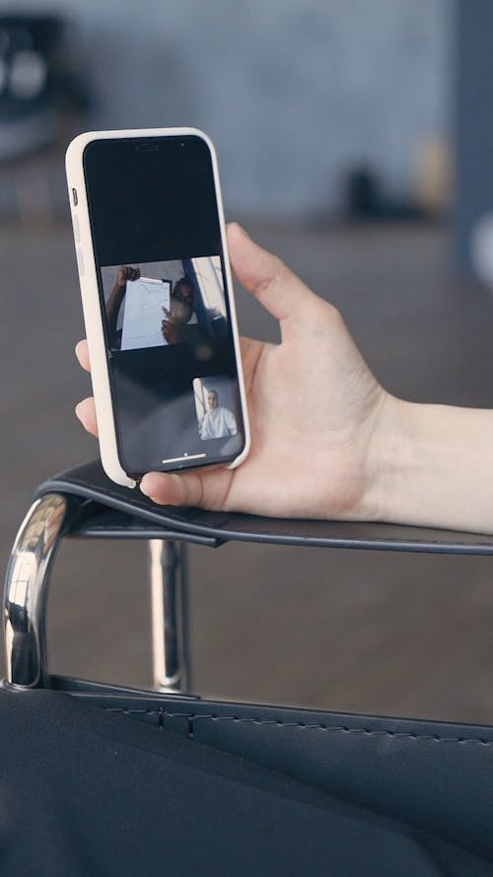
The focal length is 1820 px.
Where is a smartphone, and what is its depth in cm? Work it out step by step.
Position in the image: (158, 300)
Edge pixels: (137, 131), (178, 469)
Size in pixels = sqrt((178 - 137)^2 + (469 - 131)^2) = 340 px
Actual size: about 14.4 cm
Distance from the camera = focal length * actual size / size in pixels = 1820 * 14.4 / 340 = 77.1 cm
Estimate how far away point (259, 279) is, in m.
0.798
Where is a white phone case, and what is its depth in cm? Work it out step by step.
Position in the image: (95, 297)
Edge pixels: (115, 131), (133, 486)
Size in pixels = sqrt((133 - 115)^2 + (486 - 131)^2) = 355 px
Actual size: about 14.6 cm
Distance from the camera = focal length * actual size / size in pixels = 1820 * 14.6 / 355 = 74.9 cm
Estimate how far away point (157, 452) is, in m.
0.779
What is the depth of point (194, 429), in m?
0.791
